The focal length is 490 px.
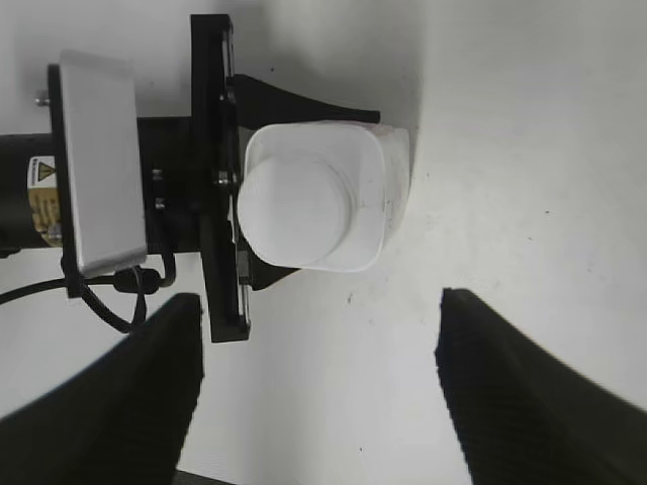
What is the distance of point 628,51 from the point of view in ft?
0.757

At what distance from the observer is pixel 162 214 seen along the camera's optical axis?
0.699 ft

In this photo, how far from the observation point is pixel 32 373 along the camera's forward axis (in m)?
0.397

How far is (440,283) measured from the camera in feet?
0.929

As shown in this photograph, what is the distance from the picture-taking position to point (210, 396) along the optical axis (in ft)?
1.147

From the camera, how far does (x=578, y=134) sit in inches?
9.65

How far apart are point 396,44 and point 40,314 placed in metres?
0.322

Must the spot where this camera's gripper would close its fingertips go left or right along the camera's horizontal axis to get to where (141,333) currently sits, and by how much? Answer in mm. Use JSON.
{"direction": "left", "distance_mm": 34}

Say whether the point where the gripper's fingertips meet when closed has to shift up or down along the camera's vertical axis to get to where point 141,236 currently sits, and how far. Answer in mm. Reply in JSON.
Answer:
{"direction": "up", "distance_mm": 21}

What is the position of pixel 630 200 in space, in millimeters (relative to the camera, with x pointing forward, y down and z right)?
(247, -11, 150)

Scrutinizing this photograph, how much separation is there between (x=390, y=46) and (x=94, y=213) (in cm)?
17.4

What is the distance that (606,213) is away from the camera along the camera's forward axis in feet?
0.824

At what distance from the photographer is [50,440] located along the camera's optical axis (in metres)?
0.065

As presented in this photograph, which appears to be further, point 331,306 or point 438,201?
point 331,306

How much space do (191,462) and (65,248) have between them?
0.276 m

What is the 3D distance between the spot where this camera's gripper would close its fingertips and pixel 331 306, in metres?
0.187

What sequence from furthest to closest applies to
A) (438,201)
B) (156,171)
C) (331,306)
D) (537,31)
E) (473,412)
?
(331,306), (438,201), (537,31), (156,171), (473,412)

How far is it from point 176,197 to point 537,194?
0.586 feet

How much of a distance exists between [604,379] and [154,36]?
319 mm

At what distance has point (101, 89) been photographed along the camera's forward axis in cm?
14.8

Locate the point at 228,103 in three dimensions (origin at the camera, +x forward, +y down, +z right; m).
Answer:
(0.226, -0.055, -0.044)

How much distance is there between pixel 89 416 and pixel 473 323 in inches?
2.71

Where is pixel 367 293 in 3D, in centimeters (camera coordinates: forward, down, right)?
(29.7, 4.2, 2.5)

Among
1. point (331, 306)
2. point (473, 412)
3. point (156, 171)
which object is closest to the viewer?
point (473, 412)

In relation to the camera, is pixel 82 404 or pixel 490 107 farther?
pixel 490 107

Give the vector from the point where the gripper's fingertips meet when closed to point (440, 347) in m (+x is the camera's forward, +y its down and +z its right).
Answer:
(-0.002, 0.004, 0.028)

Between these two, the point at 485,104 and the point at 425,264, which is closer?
the point at 485,104
